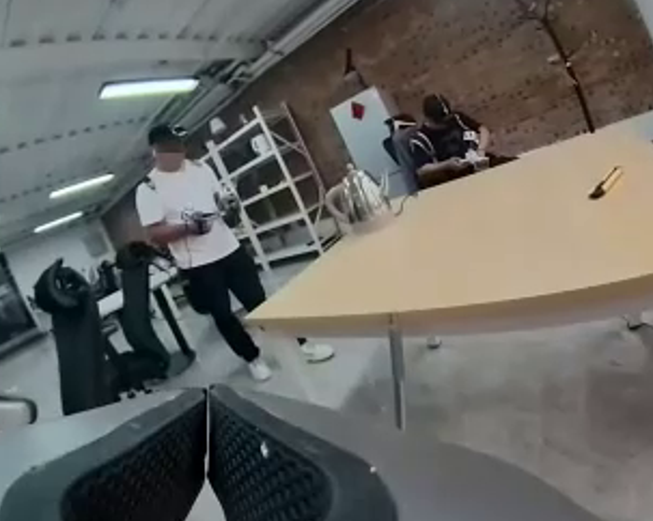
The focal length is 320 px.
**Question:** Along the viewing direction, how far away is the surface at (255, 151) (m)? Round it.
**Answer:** 3.39 m

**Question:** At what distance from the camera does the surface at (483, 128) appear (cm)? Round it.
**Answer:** 207 cm

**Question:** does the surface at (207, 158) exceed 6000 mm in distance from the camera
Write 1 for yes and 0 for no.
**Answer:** 0

